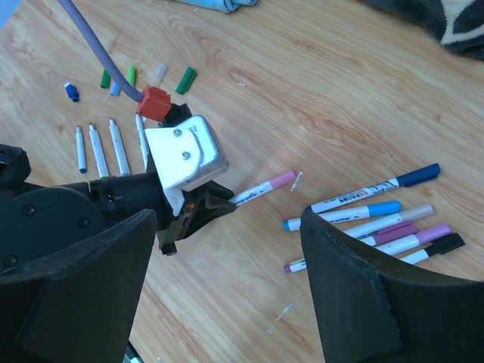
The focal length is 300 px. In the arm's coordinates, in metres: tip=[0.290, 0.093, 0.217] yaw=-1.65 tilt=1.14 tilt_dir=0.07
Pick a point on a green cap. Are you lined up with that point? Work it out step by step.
Green cap: pixel (190, 73)
Spot straight below the gripper: (288, 238)
Gap right in the picture ≈ -0.130 m
Gap up in the picture ≈ 0.235 m
Picture right, in the arm's axes = (cos(yaw), sin(yaw)) = (cos(-1.65), sin(-1.65)) = (-0.079, -0.997)
Picture up, in the arm's axes = (-sin(yaw), cos(yaw)) = (0.997, -0.079)
Move = gap right × picture right + gap up × picture up = -0.130 × (-0.079, -0.997) + 0.235 × (0.997, -0.079) = (0.245, 0.111) m
Target = tip + move = (0.290, 0.093) + (0.245, 0.111) = (0.535, 0.204) m
Length of the move = √(0.245² + 0.111²) = 0.269 m
Lined up (within 0.02 m)? 0.269 ≥ 0.02, so no
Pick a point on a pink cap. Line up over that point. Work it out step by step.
Pink cap: pixel (288, 177)
Spot straight below the gripper: (288, 238)
Gap right in the picture ≈ 0.003 m
Gap up in the picture ≈ 0.071 m
Picture right, in the arm's axes = (cos(yaw), sin(yaw)) = (cos(-1.65), sin(-1.65)) = (-0.079, -0.997)
Picture up, in the arm's axes = (-sin(yaw), cos(yaw)) = (0.997, -0.079)
Move = gap right × picture right + gap up × picture up = 0.003 × (-0.079, -0.997) + 0.071 × (0.997, -0.079) = (0.071, -0.009) m
Target = tip + move = (0.290, 0.093) + (0.071, -0.009) = (0.361, 0.084) m
Length of the move = √(0.071² + (-0.009)²) = 0.072 m
Lined up to begin with (within 0.02 m)? 0.072 ≥ 0.02, so no
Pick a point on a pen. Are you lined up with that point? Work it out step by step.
Pen: pixel (431, 172)
Spot straight below the gripper: (288, 238)
Gap right in the picture ≈ 0.149 m
Gap up in the picture ≈ 0.063 m
Picture right, in the arm's axes = (cos(yaw), sin(yaw)) = (cos(-1.65), sin(-1.65)) = (-0.079, -0.997)
Picture up, in the arm's axes = (-sin(yaw), cos(yaw)) = (0.997, -0.079)
Move = gap right × picture right + gap up × picture up = 0.149 × (-0.079, -0.997) + 0.063 × (0.997, -0.079) = (0.051, -0.154) m
Target = tip + move = (0.290, 0.093) + (0.051, -0.154) = (0.341, -0.061) m
Length of the move = √(0.051² + (-0.154)²) = 0.162 m
Lined up (within 0.02 m)? 0.162 ≥ 0.02, so no
